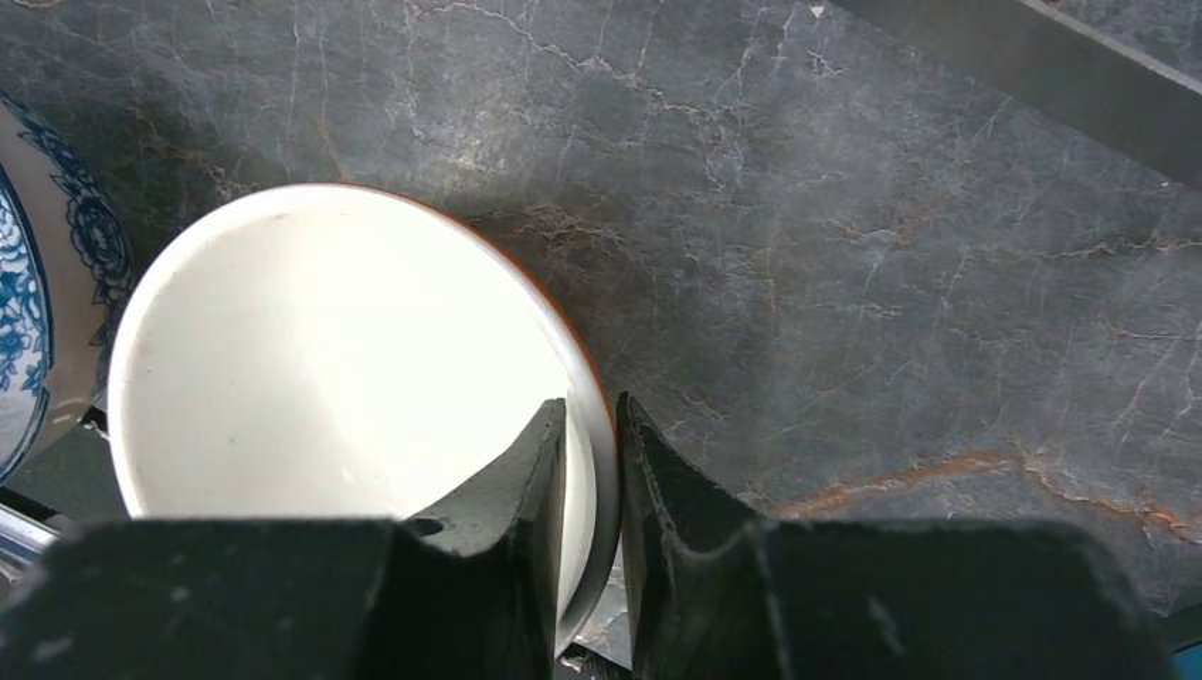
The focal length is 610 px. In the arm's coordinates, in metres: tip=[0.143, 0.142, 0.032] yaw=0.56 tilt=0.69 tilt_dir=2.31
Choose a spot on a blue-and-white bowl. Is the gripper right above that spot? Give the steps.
Blue-and-white bowl: pixel (64, 247)
Going straight down, the gripper lands at: (606, 381)
Offset right in the image ≈ -0.113 m
Offset up in the image ≈ 0.040 m
Image right, in the arm's axes = (cos(yaw), sin(yaw)) = (cos(0.56), sin(0.56)) = (0.847, 0.531)
Image up, in the arm's axes = (-sin(yaw), cos(yaw)) = (-0.531, 0.847)
Move = offset right × image right + offset up × image up = -0.113 × (0.847, 0.531) + 0.040 × (-0.531, 0.847) = (-0.117, -0.026) m
Target = tip + move = (0.143, 0.142) + (-0.117, -0.026) = (0.026, 0.116) m
Length of the move = √((-0.117)² + (-0.026)²) = 0.120 m
Lined up (within 0.02 m)? 0.120 ≥ 0.02, so no
